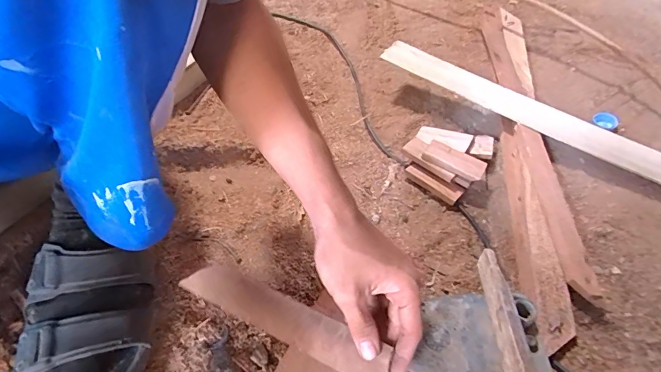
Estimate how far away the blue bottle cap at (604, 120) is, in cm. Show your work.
Edge pixels: (593, 116), (619, 124)
Physical size ≈ 3.9 cm
Size in pixels = √((619 − 593)² + (124 − 116)²) = 27 px
Focal length ≈ 380 px
Distance = focal length × physical size / size in pixels = 380 × 3.9 / 27 = 54.9 cm
